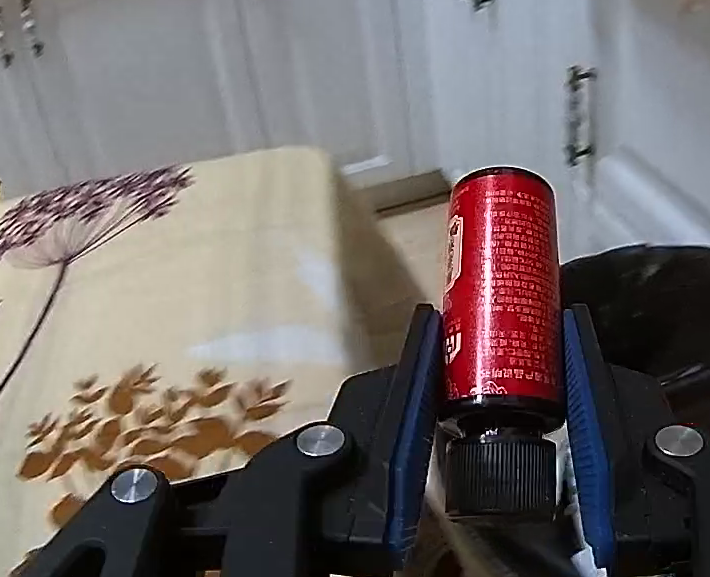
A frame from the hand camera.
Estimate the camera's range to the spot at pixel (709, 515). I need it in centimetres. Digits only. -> 6.3
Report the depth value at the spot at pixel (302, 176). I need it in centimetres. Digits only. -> 39.4
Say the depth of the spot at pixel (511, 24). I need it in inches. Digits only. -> 28.9
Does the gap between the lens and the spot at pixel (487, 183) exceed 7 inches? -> nope
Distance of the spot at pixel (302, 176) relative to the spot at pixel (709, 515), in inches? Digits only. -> 13.9
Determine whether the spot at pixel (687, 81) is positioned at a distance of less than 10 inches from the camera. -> nope
